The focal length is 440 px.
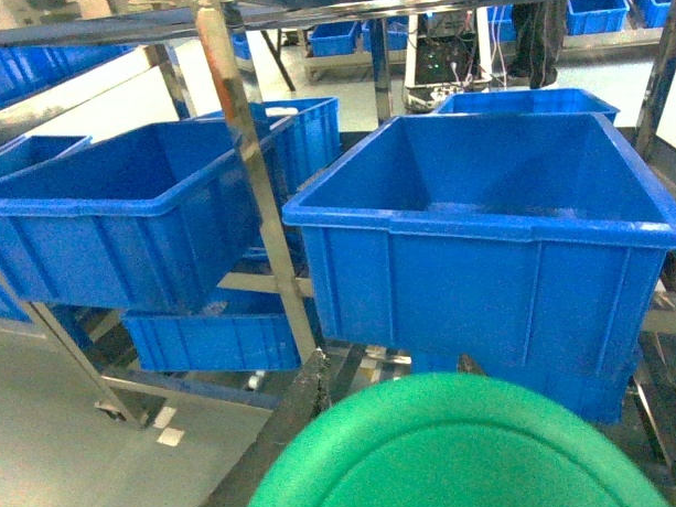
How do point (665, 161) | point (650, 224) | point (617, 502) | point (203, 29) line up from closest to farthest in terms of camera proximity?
point (617, 502)
point (650, 224)
point (203, 29)
point (665, 161)

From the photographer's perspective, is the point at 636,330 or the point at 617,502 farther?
the point at 636,330

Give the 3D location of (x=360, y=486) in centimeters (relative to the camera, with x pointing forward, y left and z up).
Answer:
(6.5, -0.3, -3.5)

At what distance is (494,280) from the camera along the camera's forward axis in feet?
1.34

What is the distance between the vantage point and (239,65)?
1.672 feet

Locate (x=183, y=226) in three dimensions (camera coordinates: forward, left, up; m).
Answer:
(0.575, 0.199, 0.035)

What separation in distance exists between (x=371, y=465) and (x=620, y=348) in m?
0.43

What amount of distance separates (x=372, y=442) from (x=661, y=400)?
1.08m

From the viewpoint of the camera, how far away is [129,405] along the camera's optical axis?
124.6 cm

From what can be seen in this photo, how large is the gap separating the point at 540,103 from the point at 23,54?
1.25m

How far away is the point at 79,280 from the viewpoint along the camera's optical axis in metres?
0.63

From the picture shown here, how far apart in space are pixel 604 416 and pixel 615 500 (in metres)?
0.95

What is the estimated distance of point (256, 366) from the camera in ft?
3.51

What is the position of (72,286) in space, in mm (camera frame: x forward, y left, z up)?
(639, 383, -47)

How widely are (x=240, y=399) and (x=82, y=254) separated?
1.823 feet

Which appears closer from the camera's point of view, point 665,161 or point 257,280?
point 257,280

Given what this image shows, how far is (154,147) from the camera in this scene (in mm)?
988

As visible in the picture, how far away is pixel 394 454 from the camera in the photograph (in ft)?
0.22

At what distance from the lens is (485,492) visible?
68mm

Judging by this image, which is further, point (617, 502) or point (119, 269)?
point (119, 269)

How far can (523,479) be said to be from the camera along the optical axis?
0.204ft

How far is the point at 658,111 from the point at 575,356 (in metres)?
0.89

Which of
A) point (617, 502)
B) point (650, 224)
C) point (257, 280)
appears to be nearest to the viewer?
point (617, 502)
